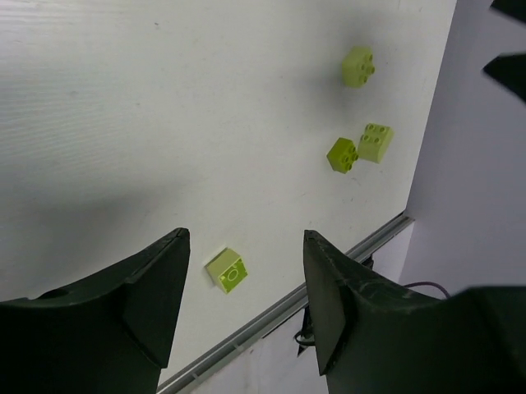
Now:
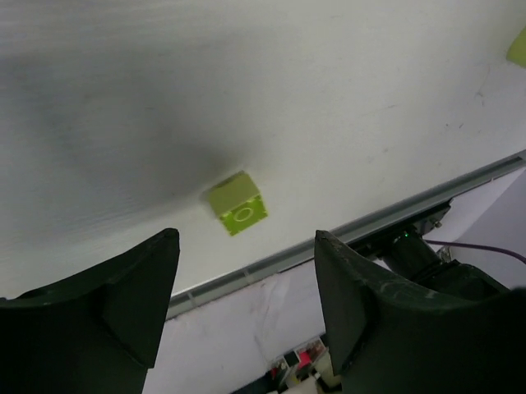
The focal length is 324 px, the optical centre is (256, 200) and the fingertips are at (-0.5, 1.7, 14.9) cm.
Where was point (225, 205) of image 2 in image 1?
[220, 269]
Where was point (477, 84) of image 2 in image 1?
[349, 173]
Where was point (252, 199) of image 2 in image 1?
[236, 261]
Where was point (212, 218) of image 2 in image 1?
[210, 287]
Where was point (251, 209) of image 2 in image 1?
[236, 270]
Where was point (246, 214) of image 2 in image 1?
[234, 275]
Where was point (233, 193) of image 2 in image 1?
[223, 261]
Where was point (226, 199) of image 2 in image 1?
[220, 265]
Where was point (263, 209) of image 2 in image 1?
[244, 269]
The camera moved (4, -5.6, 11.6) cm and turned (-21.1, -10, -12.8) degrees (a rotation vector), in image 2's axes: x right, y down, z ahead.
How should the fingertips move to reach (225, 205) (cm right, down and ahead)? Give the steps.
Match in image 1: (220, 269)
Lens distortion: small
Without the rotation = (220, 269) rotated by (21.1, 10, 12.8) degrees = (276, 146)
Shift in y = 146 - 205 = -59 px
Pixels from centre = 146 - 200 = -54 px
Depth = (focal length * move down - pixels from centre * move ahead) / shift = (324 * (-5.6) - (-54) * 11.6) / (-59) = (-1814.4 - (-626.4)) / (-59) = -1188 / (-59) = 20.1 cm
Right of the camera = (x - centre x) * depth / focal length = (225 - 256) * 20.1 / 324 = -1.9 cm
Down from the camera = (y - centre y) * depth / focal length = (205 - 200) * 20.1 / 324 = 0.3 cm
Offset = (right, down, depth) - fingertips = (-1.9, 0.3, 20.1) - (-0.5, 1.7, 14.9) = (-1.4, -1.4, 5.2) cm
Between the fingers? no
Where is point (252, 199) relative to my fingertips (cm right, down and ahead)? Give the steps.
Match in image 1: (236, 261)
Lens distortion: small
Without the rotation = (236, 261) rotated by (21.1, 10, 12.8) degrees = (293, 141)
Shift in y = 141 - 199 = -58 px
Pixels from centre = 141 - 200 = -59 px
Depth = (focal length * move down - pixels from centre * move ahead) / shift = (324 * (-5.6) - (-59) * 11.6) / (-58) = (-1814.4 - (-684.4)) / (-58) = -1130 / (-58) = 19.5 cm
Right of the camera = (x - centre x) * depth / focal length = (252 - 256) * 19.5 / 324 = -0.2 cm
Down from the camera = (y - centre y) * depth / focal length = (199 - 200) * 19.5 / 324 = -0.1 cm
Offset = (right, down, depth) - fingertips = (-0.2, -0.1, 19.5) - (-0.5, 1.7, 14.9) = (0.3, -1.8, 4.6) cm
Between the fingers? no
